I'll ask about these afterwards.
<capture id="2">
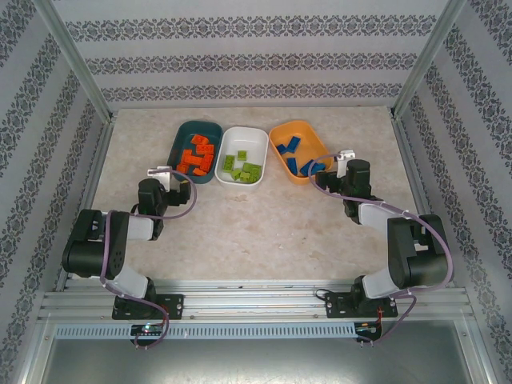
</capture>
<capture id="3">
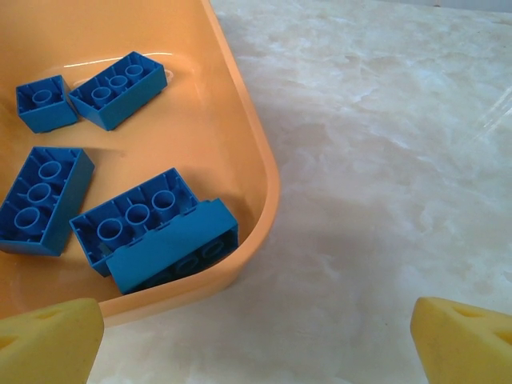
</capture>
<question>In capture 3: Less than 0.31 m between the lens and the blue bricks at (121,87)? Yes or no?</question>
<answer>yes</answer>
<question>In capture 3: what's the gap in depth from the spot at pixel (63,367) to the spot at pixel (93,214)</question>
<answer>0.10 m</answer>
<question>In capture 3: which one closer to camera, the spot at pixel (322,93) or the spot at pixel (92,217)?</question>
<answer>the spot at pixel (92,217)</answer>
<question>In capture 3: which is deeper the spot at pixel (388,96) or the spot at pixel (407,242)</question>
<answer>the spot at pixel (388,96)</answer>
